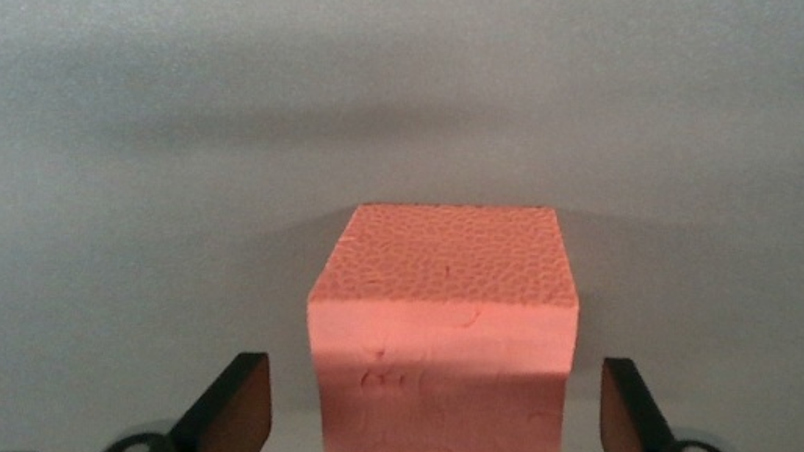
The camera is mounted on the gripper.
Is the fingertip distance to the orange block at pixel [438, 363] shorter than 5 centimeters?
Yes
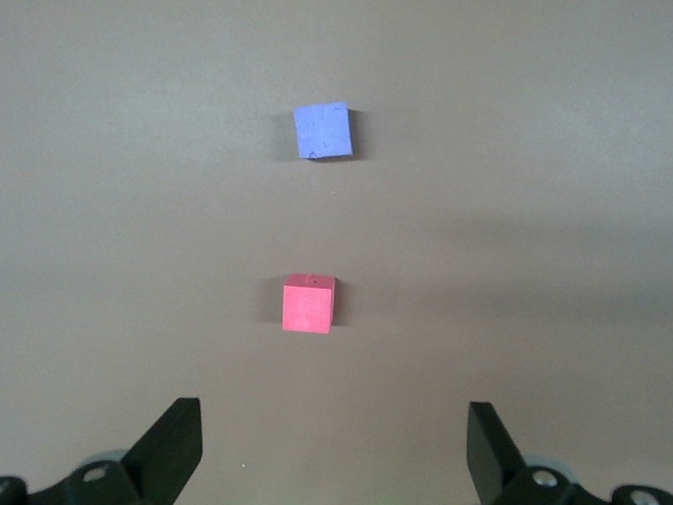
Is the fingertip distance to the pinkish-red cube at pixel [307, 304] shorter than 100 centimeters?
Yes
